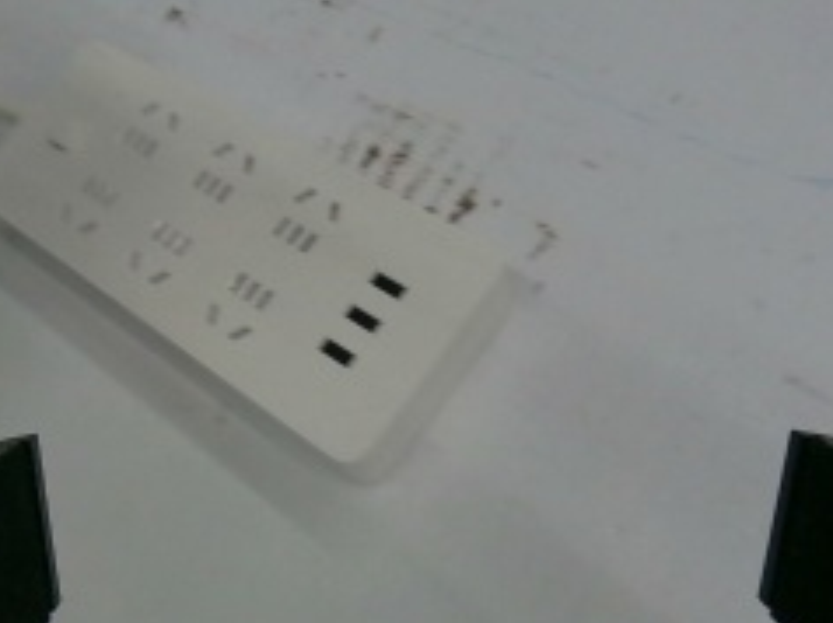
Operator: How wide must the gripper open to fit around the white plug adapter located at [334, 302] (inches)?
Robot: 3.4 inches
Operator: Tell me the distance from the viewpoint to the white plug adapter located at [334, 302]. [inches]
Robot: 10.0 inches
